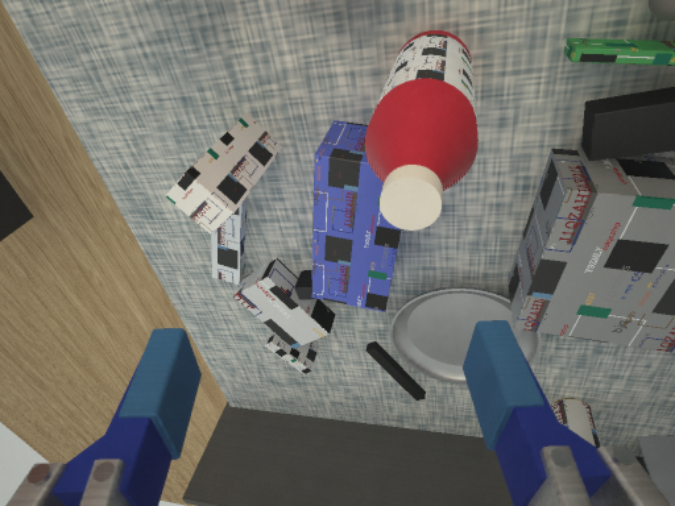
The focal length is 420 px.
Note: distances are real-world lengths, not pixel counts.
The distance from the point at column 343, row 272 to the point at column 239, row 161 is 14.9 centimeters.
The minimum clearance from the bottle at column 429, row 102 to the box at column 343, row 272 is 2.1 centimeters.
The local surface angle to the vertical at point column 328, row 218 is 90°.
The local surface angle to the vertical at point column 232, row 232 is 90°.
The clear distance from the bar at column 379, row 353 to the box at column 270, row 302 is 7.2 centimeters.
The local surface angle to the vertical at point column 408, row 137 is 26°.
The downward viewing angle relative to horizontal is 49°.
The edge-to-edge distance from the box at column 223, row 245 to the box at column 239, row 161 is 4.8 centimeters.
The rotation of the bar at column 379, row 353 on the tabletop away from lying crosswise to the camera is 50°.
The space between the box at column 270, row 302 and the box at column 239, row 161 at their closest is 13.1 centimeters.
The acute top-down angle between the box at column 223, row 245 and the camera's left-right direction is 80°.
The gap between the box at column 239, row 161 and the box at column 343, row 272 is 5.5 centimeters.
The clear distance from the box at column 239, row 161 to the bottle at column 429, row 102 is 13.3 centimeters.
